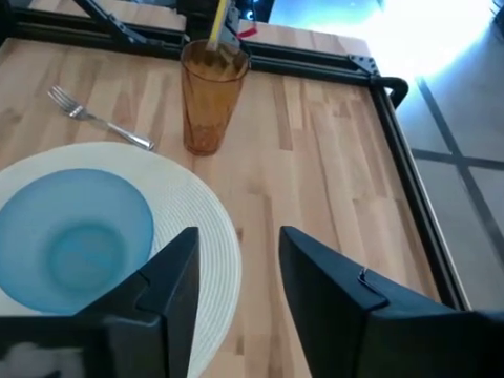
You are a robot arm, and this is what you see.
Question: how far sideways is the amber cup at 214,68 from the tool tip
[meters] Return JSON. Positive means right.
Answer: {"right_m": -0.011}

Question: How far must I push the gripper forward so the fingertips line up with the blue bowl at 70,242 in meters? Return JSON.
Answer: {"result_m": 0.284}

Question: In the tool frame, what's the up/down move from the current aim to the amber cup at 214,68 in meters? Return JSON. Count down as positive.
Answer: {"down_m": -0.043}

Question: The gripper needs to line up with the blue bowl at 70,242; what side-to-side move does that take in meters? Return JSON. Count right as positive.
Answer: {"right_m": -0.194}

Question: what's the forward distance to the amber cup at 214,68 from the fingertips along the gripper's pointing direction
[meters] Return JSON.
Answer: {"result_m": 0.392}

